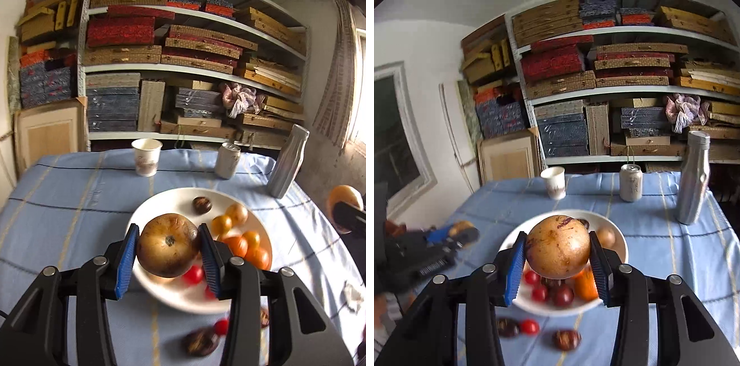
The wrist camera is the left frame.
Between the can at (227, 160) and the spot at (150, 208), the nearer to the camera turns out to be the spot at (150, 208).
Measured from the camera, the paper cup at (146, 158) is 41.3 cm away.
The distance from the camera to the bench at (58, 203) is 31.4 cm.
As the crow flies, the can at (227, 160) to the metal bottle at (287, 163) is 17.1 cm.
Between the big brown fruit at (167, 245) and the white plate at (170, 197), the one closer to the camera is the big brown fruit.
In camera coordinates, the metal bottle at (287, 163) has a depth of 40.6 cm.
